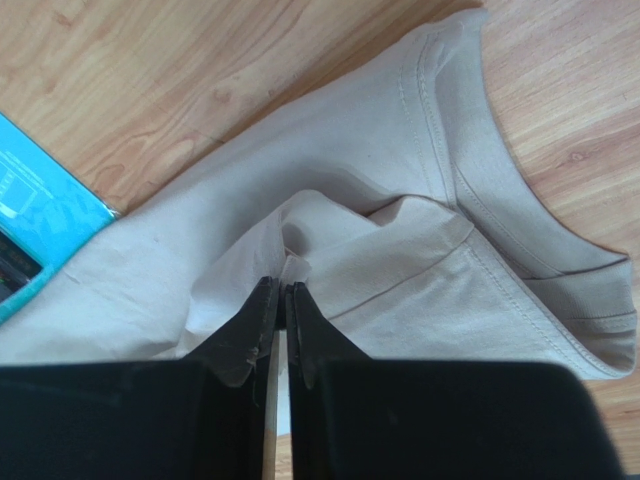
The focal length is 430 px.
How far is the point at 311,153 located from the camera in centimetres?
19.9

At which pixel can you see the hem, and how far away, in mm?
(465, 201), 209 mm

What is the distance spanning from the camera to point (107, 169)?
0.243 m

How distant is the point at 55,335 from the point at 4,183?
0.135 metres

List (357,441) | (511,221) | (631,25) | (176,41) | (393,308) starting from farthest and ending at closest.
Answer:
1. (393,308)
2. (511,221)
3. (176,41)
4. (631,25)
5. (357,441)

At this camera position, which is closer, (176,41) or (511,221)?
(176,41)

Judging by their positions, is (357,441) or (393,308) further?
(393,308)

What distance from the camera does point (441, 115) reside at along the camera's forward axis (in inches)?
7.19

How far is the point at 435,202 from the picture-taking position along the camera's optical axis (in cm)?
20.6

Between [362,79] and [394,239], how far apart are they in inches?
3.06

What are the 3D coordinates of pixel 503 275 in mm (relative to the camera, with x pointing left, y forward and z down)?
(-87, 211, 17)

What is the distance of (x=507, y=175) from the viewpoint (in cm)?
20.0

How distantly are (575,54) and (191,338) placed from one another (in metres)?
0.258

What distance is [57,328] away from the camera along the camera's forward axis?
1.073 ft

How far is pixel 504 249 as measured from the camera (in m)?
0.221

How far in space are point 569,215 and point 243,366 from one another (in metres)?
0.189

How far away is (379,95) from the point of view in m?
0.177

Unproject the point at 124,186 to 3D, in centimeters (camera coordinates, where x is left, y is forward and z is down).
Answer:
(11.8, 24.9, -3.2)
